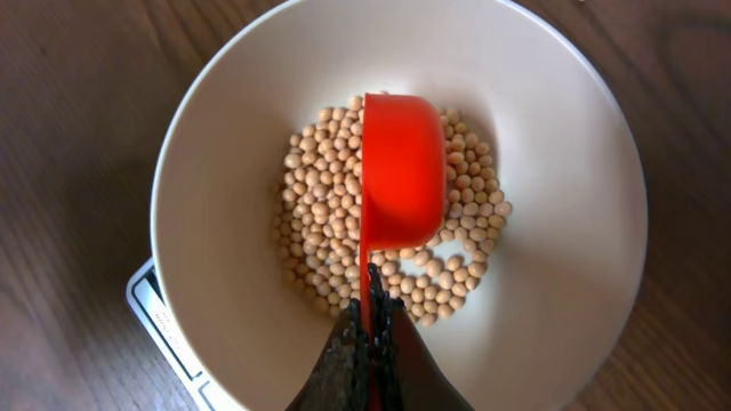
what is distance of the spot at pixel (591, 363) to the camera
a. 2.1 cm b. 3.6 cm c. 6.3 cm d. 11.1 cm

d. 11.1 cm

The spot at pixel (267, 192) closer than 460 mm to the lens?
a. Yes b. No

a. Yes

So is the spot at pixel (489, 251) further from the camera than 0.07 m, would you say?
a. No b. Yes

b. Yes

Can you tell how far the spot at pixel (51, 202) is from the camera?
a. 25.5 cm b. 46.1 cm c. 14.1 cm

a. 25.5 cm

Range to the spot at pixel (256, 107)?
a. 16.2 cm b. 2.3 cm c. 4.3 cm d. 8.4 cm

a. 16.2 cm

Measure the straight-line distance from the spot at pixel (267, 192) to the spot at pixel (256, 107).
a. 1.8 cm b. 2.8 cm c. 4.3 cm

c. 4.3 cm

